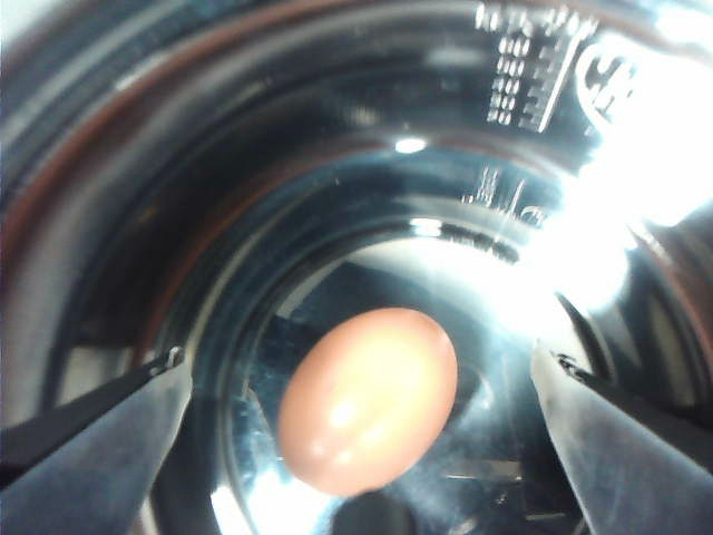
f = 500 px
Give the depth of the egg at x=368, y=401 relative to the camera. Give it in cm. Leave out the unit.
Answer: 12.6
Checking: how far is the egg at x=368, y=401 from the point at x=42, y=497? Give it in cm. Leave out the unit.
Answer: 7.2
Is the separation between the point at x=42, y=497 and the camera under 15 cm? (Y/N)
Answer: Y
